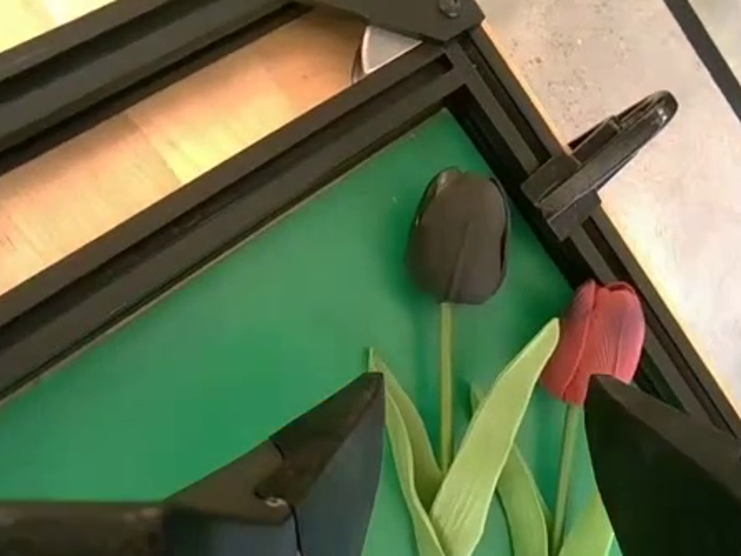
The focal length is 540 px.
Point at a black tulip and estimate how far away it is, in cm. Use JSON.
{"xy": [458, 237], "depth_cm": 18.0}
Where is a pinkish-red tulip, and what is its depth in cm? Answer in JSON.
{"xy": [598, 333], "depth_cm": 18.8}
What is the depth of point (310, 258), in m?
0.19
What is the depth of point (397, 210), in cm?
19.9
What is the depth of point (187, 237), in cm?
16.2
